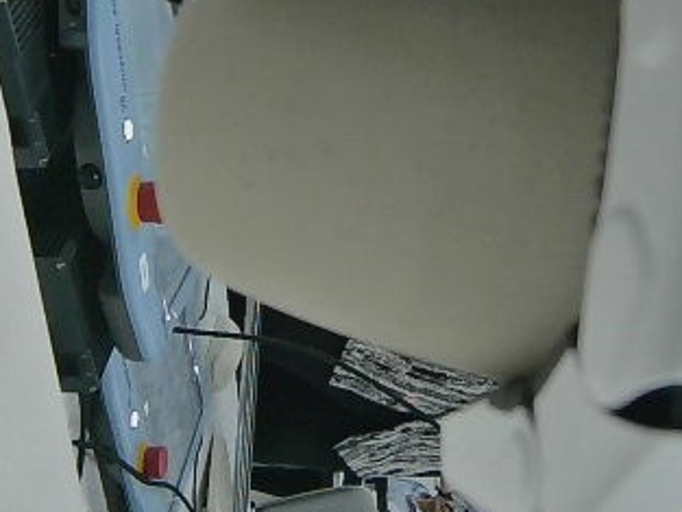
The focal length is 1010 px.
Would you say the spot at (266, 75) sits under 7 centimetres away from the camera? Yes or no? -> No.
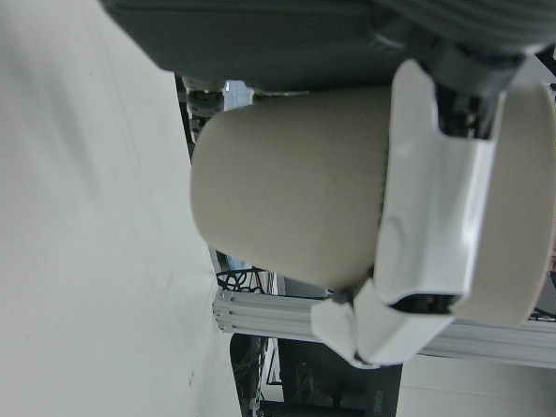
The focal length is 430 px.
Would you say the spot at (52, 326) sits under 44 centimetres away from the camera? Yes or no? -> Yes.
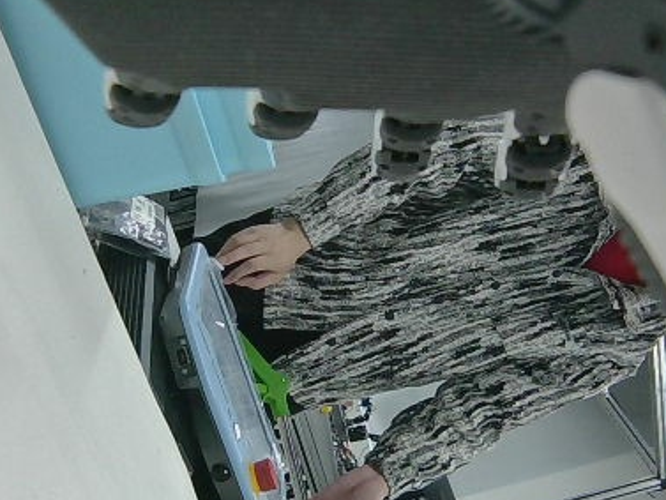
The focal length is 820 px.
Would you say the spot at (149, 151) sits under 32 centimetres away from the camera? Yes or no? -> No.
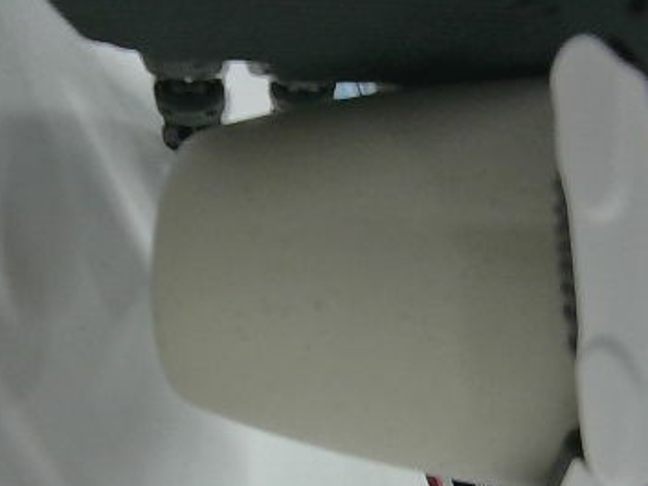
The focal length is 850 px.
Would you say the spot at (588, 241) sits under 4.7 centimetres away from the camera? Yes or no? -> No.
